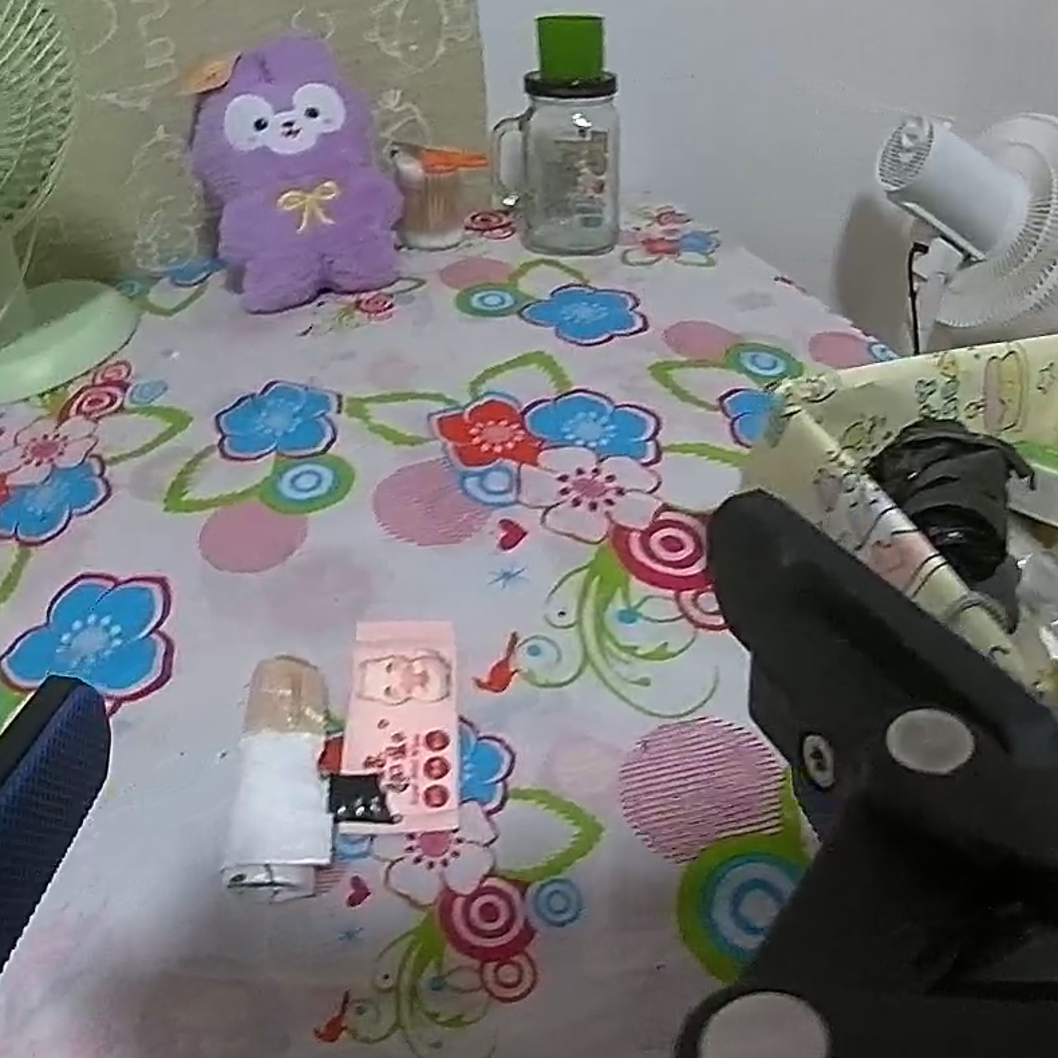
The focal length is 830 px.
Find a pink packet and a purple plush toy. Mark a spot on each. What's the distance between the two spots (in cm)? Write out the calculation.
Pink packet: at (402, 723), depth ≈ 27.9 cm
Purple plush toy: at (296, 178), depth ≈ 56.1 cm
Difference across the image ≈ 30.4 cm
Depth difference = 56.1 - 27.9 = 28.2 cm
Total distance = √(difference across the image² + depth difference²) = √(30.4² + 28.2²) = 41.5 cm
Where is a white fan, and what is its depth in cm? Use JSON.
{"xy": [1003, 228], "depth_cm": 68.9}
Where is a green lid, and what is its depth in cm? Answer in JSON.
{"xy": [571, 48], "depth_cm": 55.5}
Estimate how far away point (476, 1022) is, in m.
0.20
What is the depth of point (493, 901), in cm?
23.0
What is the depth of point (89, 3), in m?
0.55
